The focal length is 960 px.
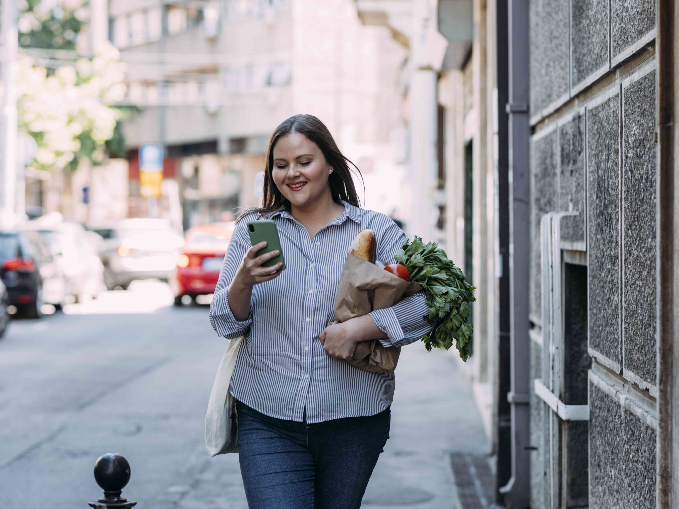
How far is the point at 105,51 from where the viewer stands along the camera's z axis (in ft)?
114

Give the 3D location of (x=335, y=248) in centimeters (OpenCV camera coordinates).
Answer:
(-1, -2, 288)

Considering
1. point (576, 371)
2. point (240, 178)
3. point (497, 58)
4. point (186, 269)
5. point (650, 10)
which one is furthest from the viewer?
point (240, 178)

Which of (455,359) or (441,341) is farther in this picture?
(455,359)

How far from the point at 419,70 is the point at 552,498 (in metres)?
10.6

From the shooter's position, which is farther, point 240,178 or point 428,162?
point 240,178

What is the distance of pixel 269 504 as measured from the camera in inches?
108

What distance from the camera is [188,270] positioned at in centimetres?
1762

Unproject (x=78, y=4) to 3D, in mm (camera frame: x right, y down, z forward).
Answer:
(-10604, -10149, 38922)

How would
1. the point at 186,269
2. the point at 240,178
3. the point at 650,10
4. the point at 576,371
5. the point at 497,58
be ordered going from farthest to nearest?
the point at 240,178
the point at 186,269
the point at 497,58
the point at 576,371
the point at 650,10

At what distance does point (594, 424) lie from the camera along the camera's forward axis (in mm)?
3376

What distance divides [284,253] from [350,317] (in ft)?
1.04

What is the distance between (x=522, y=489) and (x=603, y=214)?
222cm

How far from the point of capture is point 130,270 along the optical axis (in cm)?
2225

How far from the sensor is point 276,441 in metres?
2.80

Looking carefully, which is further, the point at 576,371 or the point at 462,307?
the point at 576,371

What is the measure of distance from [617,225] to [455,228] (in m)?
8.54

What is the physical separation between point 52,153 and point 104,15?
16092 mm

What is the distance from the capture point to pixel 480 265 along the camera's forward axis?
8.35 m

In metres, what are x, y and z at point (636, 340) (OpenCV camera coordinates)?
(0.84, 0.24, 2.71)

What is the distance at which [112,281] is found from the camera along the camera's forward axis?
74.0 feet

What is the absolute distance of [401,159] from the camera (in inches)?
1249

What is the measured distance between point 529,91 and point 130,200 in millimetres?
44686
